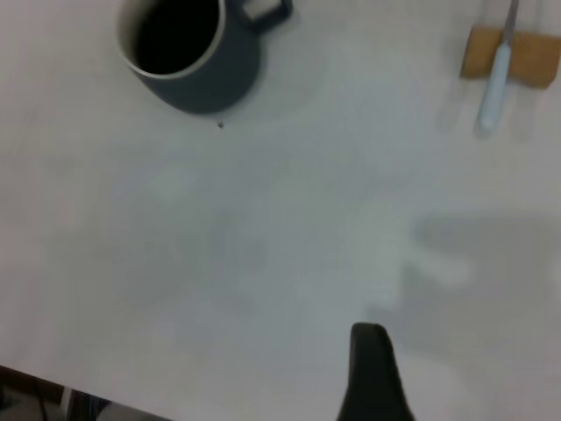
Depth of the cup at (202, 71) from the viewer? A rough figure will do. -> 37 centimeters
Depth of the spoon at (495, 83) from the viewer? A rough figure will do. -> 37 centimeters
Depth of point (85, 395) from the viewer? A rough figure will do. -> 49 centimeters
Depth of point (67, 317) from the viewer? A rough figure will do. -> 46 centimeters
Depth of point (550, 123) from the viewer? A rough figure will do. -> 39 centimeters
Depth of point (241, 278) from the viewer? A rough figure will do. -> 43 centimeters
